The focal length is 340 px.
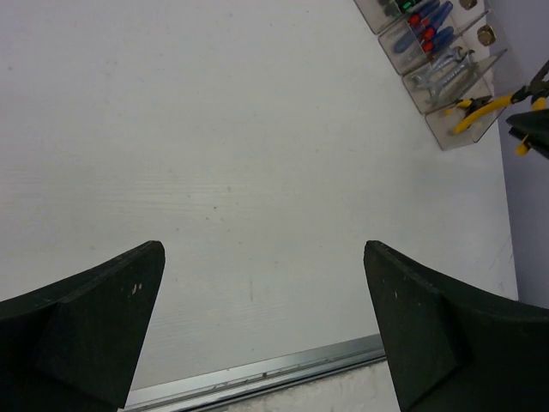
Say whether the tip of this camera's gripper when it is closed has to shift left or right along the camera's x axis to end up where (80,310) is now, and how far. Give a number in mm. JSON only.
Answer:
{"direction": "left", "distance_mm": 46}

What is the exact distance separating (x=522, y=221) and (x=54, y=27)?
0.841 m

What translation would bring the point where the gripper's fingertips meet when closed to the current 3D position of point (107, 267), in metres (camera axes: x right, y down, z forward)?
(-0.049, 0.002, -0.041)

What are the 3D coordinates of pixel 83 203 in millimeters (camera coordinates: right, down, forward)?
(-193, -7, 333)

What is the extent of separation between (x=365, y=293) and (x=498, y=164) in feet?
1.424

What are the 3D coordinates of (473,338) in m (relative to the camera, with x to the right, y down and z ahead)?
(0.040, 0.026, 0.068)

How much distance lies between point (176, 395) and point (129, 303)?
0.299 metres

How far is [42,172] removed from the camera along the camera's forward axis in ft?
1.048

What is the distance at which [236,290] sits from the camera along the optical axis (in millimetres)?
398

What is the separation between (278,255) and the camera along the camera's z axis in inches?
16.82

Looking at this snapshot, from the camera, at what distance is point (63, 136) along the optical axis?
33.1 centimetres

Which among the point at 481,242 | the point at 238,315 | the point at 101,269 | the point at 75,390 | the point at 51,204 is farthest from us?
the point at 481,242

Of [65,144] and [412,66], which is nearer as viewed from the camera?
[65,144]

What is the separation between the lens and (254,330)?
15.88 inches

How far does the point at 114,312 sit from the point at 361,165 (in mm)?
452

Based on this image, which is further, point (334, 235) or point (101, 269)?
point (334, 235)

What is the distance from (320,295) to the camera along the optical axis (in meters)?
0.451

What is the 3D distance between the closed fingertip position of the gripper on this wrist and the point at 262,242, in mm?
271

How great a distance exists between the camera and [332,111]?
492mm

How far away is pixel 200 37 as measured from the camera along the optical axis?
40.9cm

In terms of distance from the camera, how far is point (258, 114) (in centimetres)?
43.5

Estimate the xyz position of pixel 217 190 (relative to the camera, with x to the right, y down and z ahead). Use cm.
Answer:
(-7.0, -2.5, 39.9)

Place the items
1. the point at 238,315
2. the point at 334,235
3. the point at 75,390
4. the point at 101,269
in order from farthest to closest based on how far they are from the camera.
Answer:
the point at 334,235, the point at 238,315, the point at 101,269, the point at 75,390

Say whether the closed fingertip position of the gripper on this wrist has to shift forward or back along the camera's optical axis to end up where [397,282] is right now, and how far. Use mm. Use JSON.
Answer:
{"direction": "back", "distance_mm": 39}

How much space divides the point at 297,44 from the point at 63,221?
1.231 feet

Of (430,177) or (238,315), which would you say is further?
(430,177)

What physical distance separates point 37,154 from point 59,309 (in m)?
0.309
